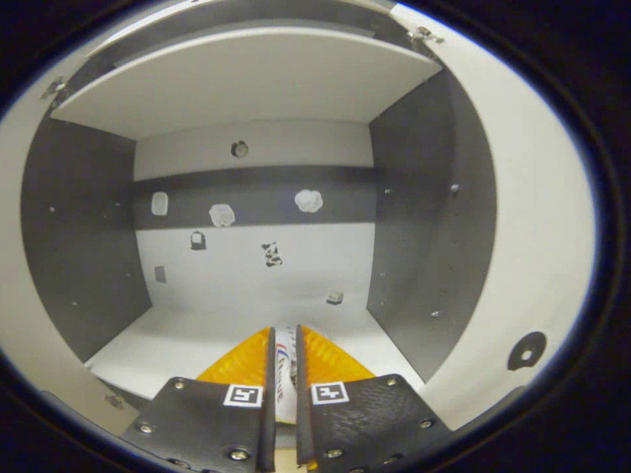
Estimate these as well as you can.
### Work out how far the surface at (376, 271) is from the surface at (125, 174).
53.7 cm

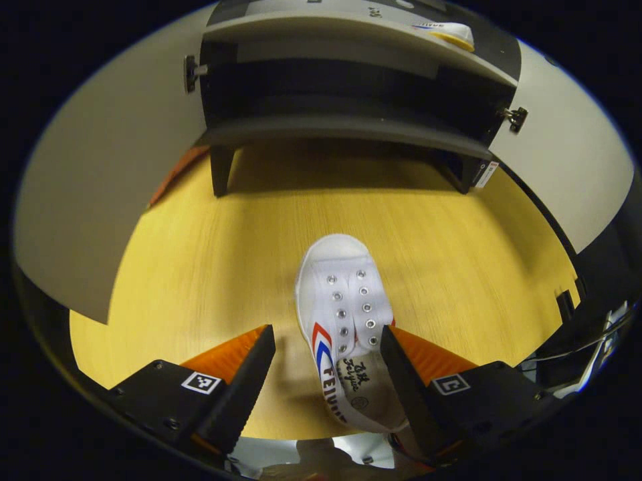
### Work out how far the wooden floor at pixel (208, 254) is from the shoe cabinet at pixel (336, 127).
23.8 cm

